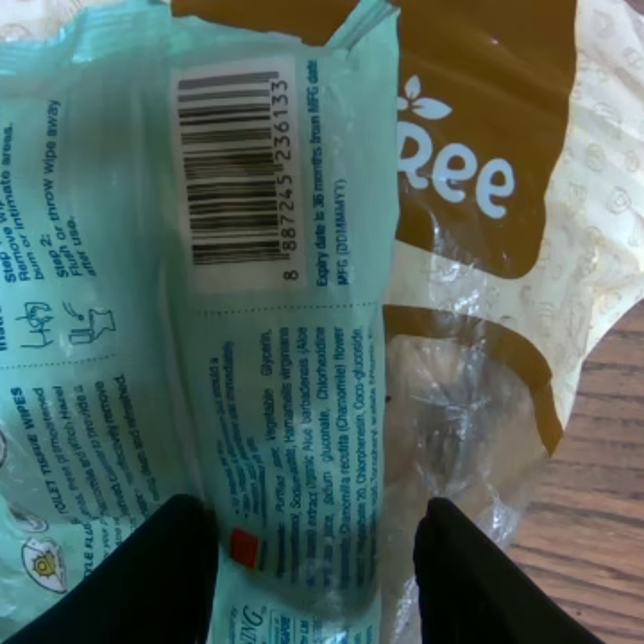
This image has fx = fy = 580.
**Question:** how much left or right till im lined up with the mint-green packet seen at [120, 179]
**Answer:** left 0.024 metres

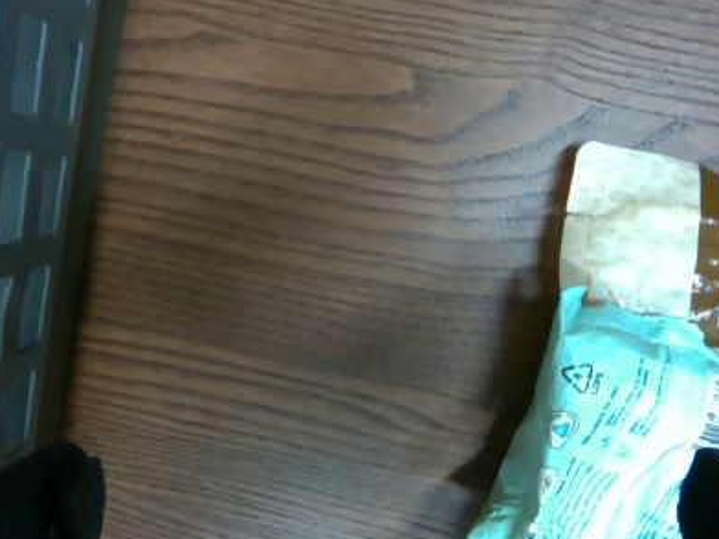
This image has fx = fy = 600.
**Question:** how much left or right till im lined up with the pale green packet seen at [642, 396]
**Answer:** right 0.081 metres

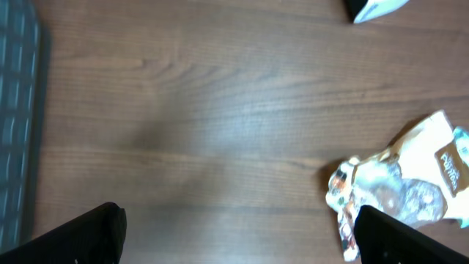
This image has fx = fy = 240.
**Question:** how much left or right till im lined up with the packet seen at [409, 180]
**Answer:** right 0.248 metres

